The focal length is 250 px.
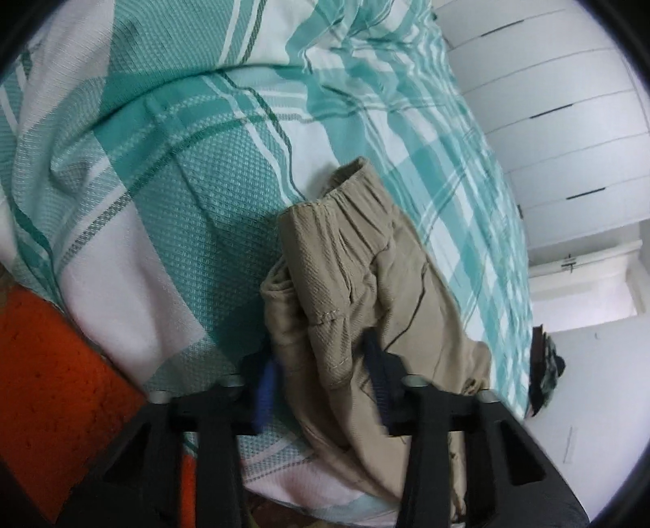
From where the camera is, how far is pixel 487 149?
101.8 cm

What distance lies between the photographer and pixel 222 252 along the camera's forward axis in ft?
0.342

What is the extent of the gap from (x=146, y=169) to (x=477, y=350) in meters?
0.427

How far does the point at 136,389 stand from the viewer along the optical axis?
94mm

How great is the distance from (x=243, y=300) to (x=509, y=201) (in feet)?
5.034

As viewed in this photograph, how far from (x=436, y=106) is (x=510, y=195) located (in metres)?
1.183

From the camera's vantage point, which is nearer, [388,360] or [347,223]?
[388,360]

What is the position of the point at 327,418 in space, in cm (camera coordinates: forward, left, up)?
(10.4, -0.3, -7.1)

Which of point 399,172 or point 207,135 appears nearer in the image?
point 207,135

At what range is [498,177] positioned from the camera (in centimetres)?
99.7

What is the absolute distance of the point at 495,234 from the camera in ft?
2.008

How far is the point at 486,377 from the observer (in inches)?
12.20

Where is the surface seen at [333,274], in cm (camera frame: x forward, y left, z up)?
(9.8, -0.5, -0.2)

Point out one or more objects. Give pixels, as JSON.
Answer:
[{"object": "folded pants", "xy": [358, 284]}]

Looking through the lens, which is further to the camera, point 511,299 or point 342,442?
point 511,299

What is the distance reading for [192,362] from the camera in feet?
0.336

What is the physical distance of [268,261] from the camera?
11.4 cm

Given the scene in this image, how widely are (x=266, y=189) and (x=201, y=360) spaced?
0.088 m
